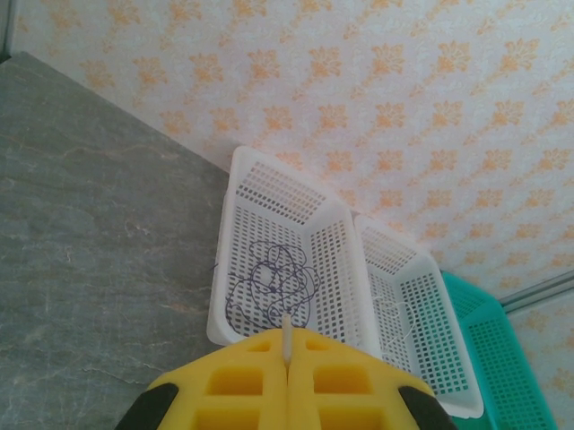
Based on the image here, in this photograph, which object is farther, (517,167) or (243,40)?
(517,167)

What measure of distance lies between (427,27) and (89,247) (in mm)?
553

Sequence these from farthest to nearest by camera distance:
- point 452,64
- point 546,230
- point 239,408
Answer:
point 546,230
point 452,64
point 239,408

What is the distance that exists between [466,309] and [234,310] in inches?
26.72

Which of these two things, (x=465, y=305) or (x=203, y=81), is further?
(x=465, y=305)

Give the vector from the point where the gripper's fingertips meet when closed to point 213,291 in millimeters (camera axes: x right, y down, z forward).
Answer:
(-90, 62, 357)

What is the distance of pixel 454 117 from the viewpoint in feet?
1.920

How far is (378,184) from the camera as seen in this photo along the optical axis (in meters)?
0.699

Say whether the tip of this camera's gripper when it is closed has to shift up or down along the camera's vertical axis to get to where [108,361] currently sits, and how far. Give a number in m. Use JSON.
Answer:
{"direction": "down", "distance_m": 0.132}

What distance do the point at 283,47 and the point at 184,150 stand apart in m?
0.265

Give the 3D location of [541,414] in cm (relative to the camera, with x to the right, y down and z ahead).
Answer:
(54.9, 42.2, 74.3)

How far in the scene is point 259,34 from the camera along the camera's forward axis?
522 millimetres

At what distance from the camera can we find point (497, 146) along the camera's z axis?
61.6 cm

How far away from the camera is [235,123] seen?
630 mm

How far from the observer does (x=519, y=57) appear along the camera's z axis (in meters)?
0.511

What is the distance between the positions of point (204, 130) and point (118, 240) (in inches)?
10.30

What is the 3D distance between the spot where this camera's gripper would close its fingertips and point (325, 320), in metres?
0.528

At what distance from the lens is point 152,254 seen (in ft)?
1.661

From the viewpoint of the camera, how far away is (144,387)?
0.407 meters

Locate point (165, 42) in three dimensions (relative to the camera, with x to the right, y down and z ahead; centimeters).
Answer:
(-18.1, -26.8, 54.1)

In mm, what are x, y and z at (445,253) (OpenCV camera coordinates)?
(380, 87, 820)

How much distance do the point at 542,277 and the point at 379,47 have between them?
711mm

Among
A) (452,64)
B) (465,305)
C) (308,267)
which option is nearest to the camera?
(452,64)

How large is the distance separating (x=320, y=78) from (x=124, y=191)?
1.159 ft

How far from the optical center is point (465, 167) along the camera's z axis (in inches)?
25.66

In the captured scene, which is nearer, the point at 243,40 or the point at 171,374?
the point at 171,374

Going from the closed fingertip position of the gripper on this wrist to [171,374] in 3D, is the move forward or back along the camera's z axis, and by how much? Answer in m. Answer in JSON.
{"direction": "back", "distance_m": 0.025}
